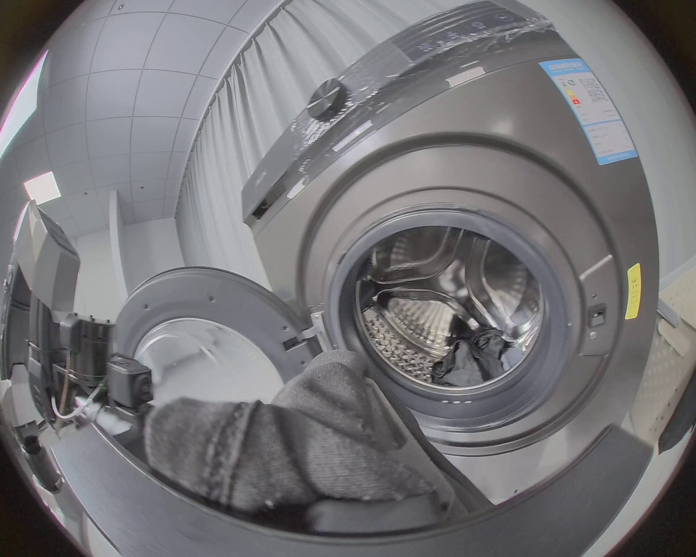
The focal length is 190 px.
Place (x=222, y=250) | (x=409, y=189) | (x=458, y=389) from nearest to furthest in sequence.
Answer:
(x=409, y=189)
(x=458, y=389)
(x=222, y=250)

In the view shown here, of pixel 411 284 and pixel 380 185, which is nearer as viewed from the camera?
pixel 380 185

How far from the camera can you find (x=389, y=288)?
1.849ft

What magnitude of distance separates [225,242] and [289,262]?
5.568 ft

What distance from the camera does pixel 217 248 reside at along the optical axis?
5.794 ft

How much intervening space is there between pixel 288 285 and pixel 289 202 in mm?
151

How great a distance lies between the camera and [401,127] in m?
0.158

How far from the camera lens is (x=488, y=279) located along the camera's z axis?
389mm

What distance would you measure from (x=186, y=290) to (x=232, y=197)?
1.484 metres

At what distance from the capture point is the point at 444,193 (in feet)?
0.548

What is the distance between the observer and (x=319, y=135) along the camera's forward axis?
20.4 cm

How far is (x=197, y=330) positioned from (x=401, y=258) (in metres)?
0.508

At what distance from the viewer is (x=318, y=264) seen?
29.7cm

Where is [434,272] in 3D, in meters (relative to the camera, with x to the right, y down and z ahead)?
(0.222, -0.015, 0.459)

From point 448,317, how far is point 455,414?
29.0 centimetres

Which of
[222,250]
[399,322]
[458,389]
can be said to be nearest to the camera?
[458,389]

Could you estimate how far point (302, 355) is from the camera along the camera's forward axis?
0.300 metres

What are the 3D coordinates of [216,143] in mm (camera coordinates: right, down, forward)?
(-1335, -1367, 1402)

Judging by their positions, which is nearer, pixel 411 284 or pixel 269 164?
pixel 269 164

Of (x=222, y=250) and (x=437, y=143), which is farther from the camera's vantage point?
(x=222, y=250)

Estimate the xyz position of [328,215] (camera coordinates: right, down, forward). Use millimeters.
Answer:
(-28, -89, 257)

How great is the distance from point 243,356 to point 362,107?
1.272 feet

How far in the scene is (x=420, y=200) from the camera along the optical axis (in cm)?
18.3
